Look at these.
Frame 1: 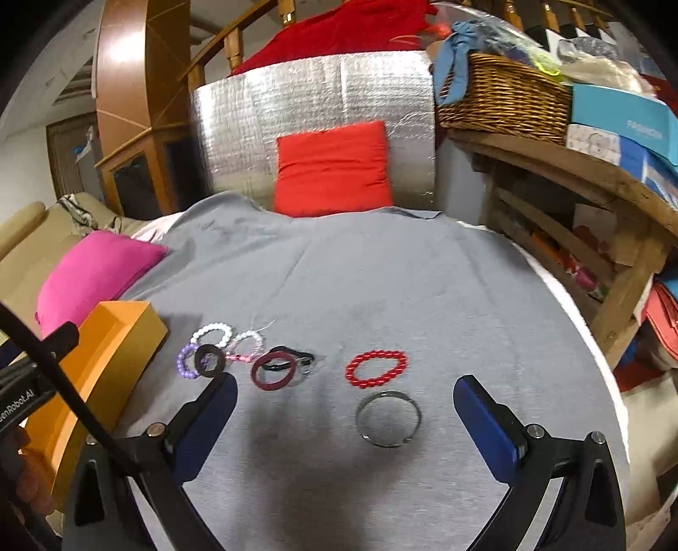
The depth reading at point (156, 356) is 328 mm.
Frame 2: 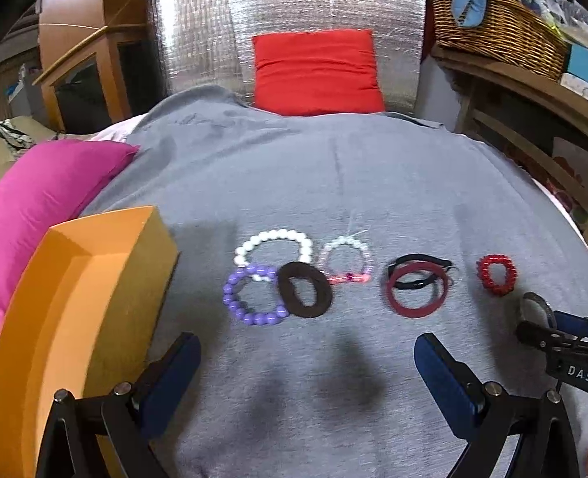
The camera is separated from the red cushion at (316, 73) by 654 mm.
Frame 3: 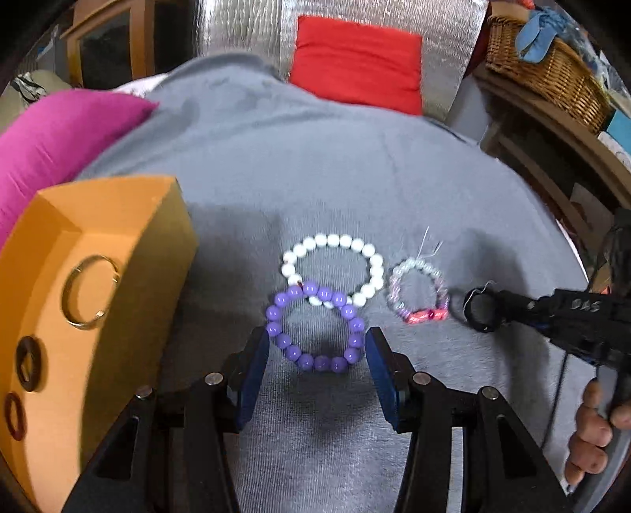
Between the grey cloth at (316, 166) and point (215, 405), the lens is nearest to point (215, 405).
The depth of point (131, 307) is 87 mm.
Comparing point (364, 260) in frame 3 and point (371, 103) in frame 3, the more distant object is point (371, 103) in frame 3.
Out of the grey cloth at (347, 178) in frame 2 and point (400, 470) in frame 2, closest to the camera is point (400, 470) in frame 2.
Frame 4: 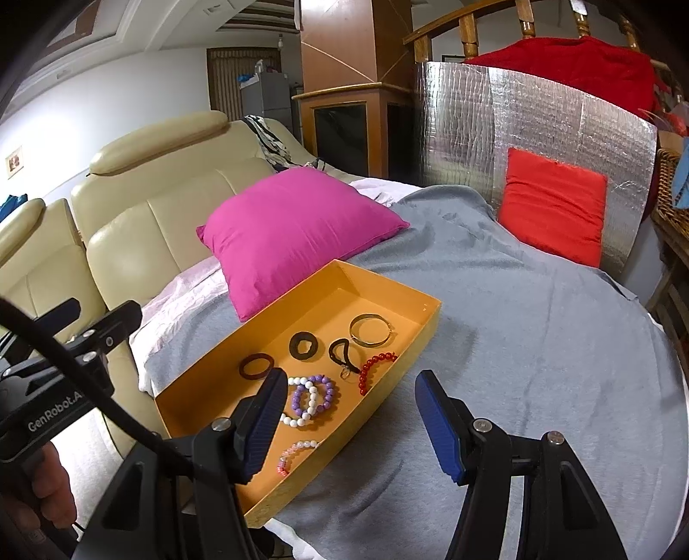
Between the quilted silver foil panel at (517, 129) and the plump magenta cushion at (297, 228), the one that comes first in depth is the plump magenta cushion.
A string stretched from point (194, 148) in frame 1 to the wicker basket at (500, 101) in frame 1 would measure 1159 mm.
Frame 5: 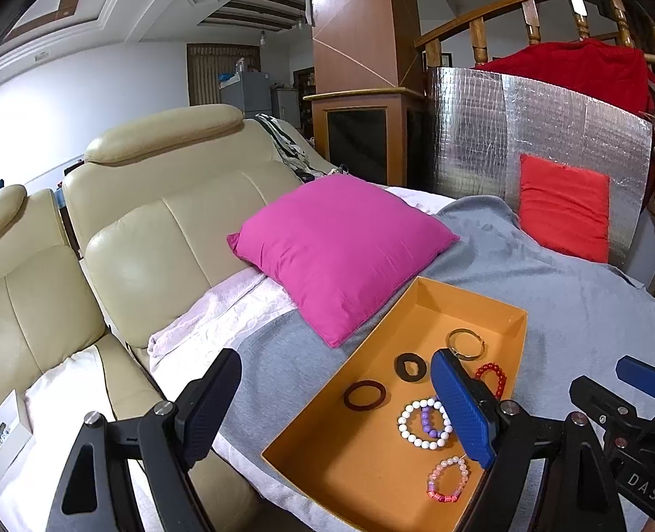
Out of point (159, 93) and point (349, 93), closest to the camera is point (349, 93).
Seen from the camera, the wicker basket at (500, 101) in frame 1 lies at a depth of 385 mm.
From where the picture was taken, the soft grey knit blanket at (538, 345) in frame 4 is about 344 mm away.
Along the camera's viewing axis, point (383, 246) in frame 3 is 187 mm out.
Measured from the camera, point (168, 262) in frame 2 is 219 mm away.
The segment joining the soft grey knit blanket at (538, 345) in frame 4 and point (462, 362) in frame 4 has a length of 148 mm.
